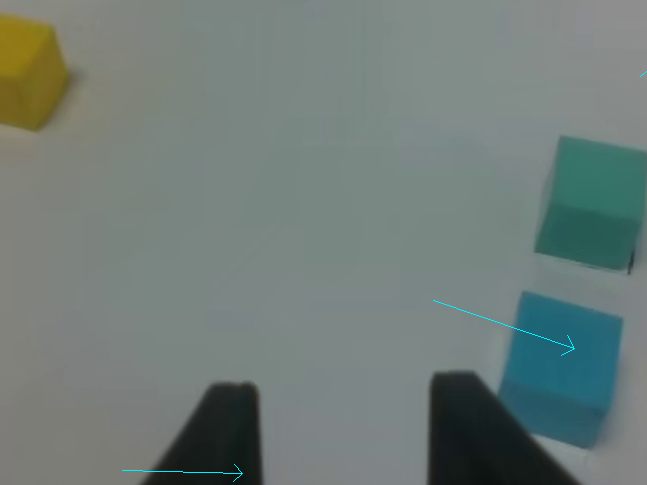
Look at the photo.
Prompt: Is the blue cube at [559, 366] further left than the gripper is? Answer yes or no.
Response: No.

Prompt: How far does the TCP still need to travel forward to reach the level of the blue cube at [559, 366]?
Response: 184 mm.

